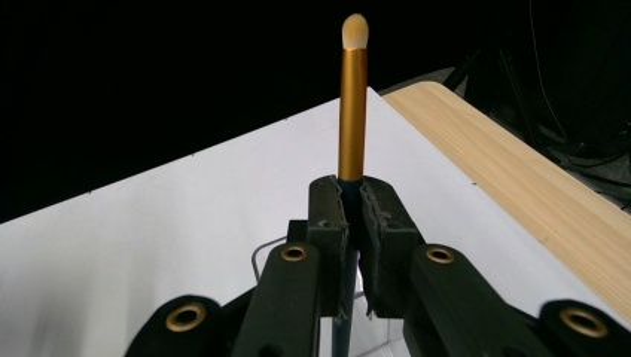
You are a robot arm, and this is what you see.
Operator: Could you tell me how long the gold ferrule is in the real world? Round it. Write numbers in words.
Robot: Four centimetres.
